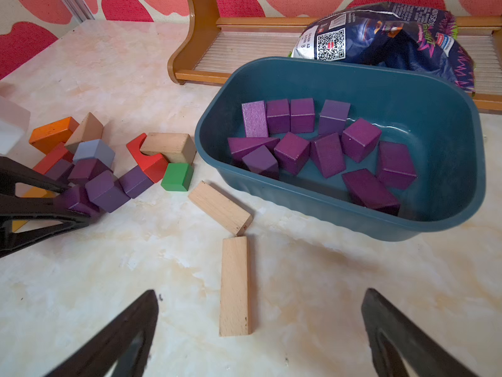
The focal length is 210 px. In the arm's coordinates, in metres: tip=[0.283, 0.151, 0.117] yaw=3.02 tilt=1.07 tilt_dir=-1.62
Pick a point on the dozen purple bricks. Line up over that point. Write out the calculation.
Dozen purple bricks: at (292, 151)
Spot straight below the gripper: (275, 318)
Error right in the picture ≈ 0.027 m
Error up in the picture ≈ 0.142 m
Picture right, in the arm's axes = (cos(yaw), sin(yaw)) = (cos(3.02), sin(3.02)) = (-0.993, 0.121)
Picture up, in the arm's axes = (-sin(yaw), cos(yaw)) = (-0.121, -0.993)
Move = error right × picture right + error up × picture up = 0.027 × (-0.993, 0.121) + 0.142 × (-0.121, -0.993) = (-0.044, -0.138) m
Goal = tip + move = (0.283, 0.151) + (-0.044, -0.138) = (0.239, 0.013) m
Length of the move = √((-0.044)² + (-0.138)²) = 0.145 m
Lined up already (within 0.02 m)? 0.145 ≥ 0.02, so no
